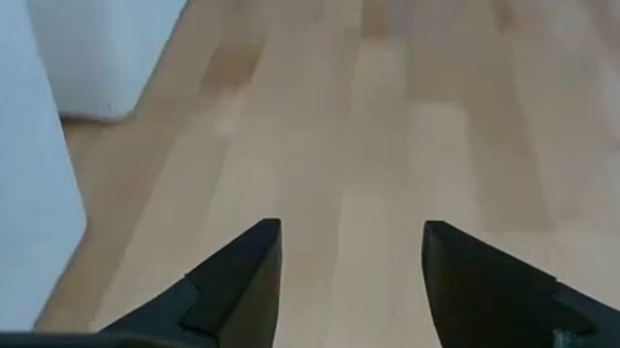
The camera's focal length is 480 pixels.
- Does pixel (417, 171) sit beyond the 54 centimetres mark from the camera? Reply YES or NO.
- NO
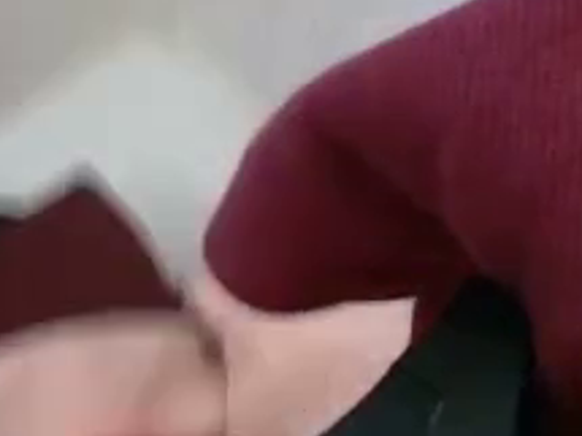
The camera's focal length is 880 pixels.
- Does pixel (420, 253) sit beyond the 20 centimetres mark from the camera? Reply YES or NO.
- NO
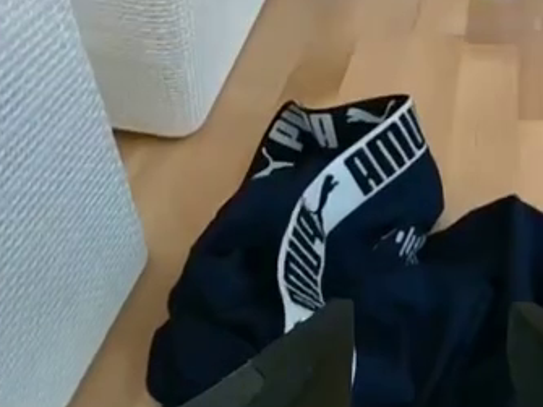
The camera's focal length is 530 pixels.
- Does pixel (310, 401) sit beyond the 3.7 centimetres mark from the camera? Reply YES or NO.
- YES
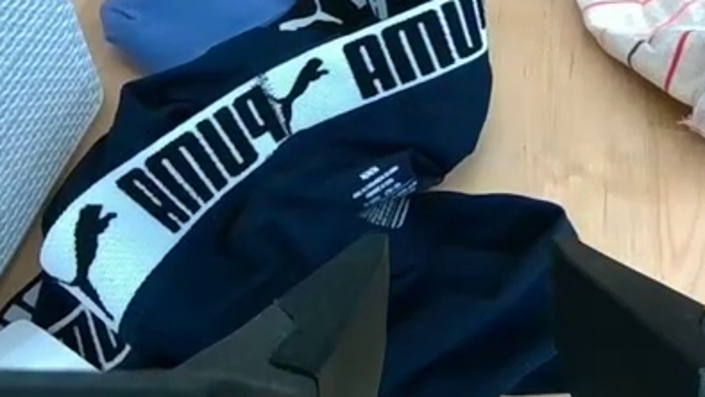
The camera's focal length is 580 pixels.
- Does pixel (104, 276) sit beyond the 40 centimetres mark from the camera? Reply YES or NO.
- NO
